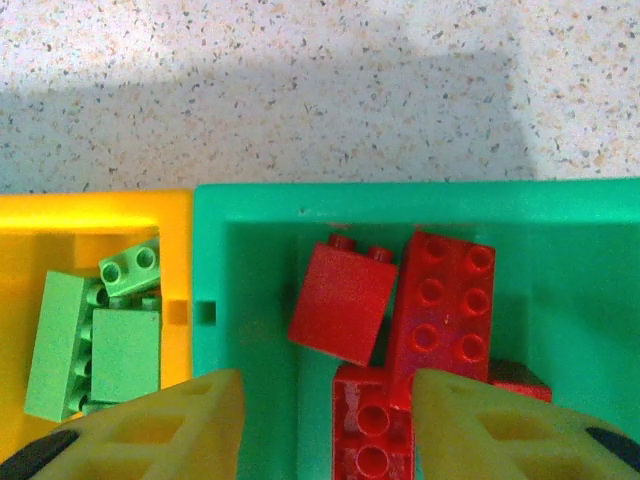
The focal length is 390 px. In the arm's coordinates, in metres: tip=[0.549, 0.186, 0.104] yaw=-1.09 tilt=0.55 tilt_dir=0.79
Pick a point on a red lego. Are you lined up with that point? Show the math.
Red lego: at (347, 285)
Where the gripper would land: (350, 351)
Error right in the picture ≈ -0.001 m
Error up in the picture ≈ 0.023 m
Picture right, in the arm's axes = (cos(yaw), sin(yaw)) = (cos(-1.09), sin(-1.09)) = (0.462, -0.887)
Picture up, in the arm's axes = (-sin(yaw), cos(yaw)) = (0.887, 0.462)
Move = error right * picture right + error up * picture up = -0.001 * (0.462, -0.887) + 0.023 * (0.887, 0.462) = (0.020, 0.012) m
Goal = tip + move = (0.549, 0.186) + (0.020, 0.012) = (0.569, 0.198) m
Length of the move = sqrt(0.020^2 + 0.012^2) = 0.023 m
Lined up (within 0.02 m)? 0.023 >= 0.02, so no
